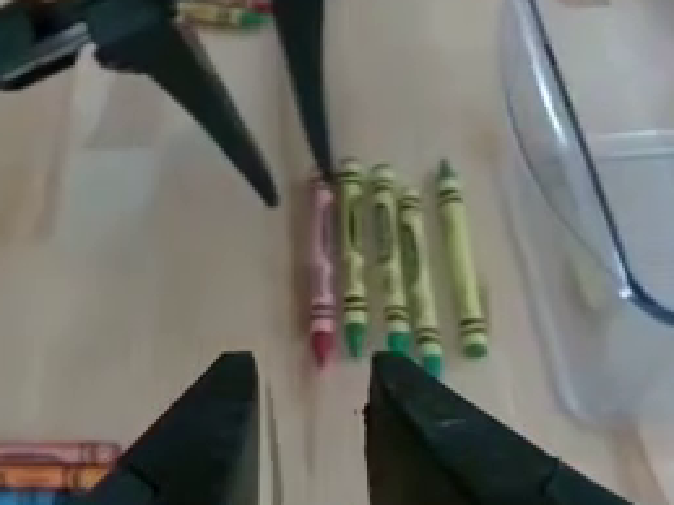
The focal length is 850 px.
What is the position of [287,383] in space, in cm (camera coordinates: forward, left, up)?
(31.8, 1.9, -4.9)

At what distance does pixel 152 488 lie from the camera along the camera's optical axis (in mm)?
68

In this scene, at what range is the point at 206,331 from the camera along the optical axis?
32.8 cm

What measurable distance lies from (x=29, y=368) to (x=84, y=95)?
0.14m

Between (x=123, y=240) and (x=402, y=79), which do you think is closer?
(x=123, y=240)

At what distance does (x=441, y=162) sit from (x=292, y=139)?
0.217 ft

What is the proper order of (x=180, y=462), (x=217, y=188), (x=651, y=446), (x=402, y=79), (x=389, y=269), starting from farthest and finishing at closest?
1. (x=402, y=79)
2. (x=217, y=188)
3. (x=389, y=269)
4. (x=651, y=446)
5. (x=180, y=462)

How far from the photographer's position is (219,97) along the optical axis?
11.33 inches

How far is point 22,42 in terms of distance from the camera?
26.7cm

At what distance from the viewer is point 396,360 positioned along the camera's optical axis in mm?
106

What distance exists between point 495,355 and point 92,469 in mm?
154

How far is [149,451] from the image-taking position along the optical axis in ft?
0.25

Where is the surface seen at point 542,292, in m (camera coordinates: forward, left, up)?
(0.344, -0.080, -0.016)

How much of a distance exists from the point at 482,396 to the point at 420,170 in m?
0.11

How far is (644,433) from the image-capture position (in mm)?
314

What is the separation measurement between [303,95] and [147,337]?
112 millimetres

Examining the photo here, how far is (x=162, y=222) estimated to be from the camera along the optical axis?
0.35m

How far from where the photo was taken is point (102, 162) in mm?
371

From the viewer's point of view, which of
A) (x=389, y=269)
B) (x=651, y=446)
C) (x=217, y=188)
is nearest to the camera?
(x=651, y=446)

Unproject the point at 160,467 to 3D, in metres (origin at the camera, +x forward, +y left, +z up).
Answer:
(0.072, 0.015, -0.019)

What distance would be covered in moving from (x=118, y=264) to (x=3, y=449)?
0.09 meters

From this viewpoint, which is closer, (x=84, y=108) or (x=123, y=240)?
(x=123, y=240)
